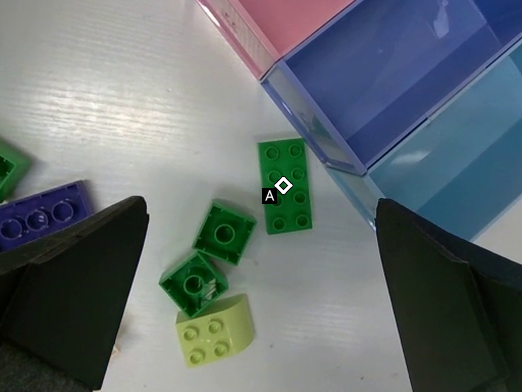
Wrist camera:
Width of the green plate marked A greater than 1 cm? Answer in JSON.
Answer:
{"value": true}
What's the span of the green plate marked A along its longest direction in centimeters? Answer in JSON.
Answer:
{"value_cm": 6.3}
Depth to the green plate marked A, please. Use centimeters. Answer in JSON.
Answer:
{"value_cm": 27.3}
